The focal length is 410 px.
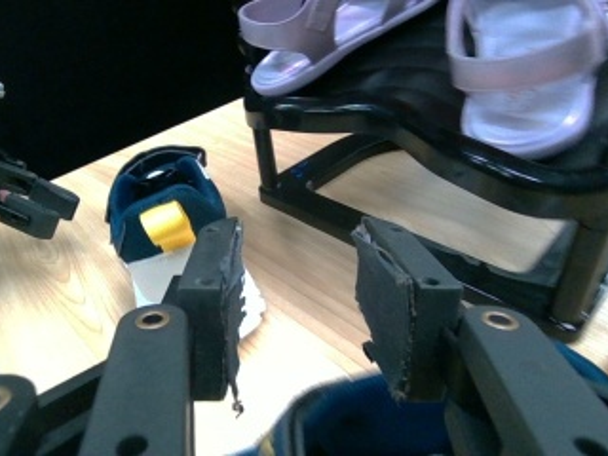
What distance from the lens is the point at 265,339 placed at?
0.873 feet

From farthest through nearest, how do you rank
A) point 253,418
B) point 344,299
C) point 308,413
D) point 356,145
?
1. point 356,145
2. point 344,299
3. point 253,418
4. point 308,413

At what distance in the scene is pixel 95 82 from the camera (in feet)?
3.480

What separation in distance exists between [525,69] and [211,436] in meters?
0.230

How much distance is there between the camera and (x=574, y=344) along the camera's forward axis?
24.4 cm

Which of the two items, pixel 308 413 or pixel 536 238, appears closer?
pixel 308 413

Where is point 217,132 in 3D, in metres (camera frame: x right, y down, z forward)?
(-0.117, -0.129, 0.547)

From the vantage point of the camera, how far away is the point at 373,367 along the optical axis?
0.243 metres

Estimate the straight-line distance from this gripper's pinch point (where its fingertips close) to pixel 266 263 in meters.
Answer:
0.216

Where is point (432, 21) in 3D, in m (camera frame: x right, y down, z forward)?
(0.089, -0.145, 0.298)

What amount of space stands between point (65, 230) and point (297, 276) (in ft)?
0.824

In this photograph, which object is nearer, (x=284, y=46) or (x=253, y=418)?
(x=253, y=418)

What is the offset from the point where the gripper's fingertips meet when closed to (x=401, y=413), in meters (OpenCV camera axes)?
(0.035, 0.057, 0.031)

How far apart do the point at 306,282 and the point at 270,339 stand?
5.5 cm

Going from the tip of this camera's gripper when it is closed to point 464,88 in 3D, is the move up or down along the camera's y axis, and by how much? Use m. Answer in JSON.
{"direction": "up", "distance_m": 0.073}

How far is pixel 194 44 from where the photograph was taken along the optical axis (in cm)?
120.1

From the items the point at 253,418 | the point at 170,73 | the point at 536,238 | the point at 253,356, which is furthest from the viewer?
the point at 170,73

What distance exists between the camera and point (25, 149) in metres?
1.013

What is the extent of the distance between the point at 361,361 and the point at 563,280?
116 mm

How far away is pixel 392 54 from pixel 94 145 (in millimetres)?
1059

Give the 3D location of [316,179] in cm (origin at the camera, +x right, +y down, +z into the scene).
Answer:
(1.1, -4.7, 40.0)

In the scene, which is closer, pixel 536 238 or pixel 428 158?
pixel 428 158

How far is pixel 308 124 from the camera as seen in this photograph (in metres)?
0.287

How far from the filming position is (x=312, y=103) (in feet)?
0.932

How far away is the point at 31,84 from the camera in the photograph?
96.8 centimetres

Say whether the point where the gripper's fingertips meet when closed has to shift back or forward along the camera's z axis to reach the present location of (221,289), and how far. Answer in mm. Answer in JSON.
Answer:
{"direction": "back", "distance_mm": 38}
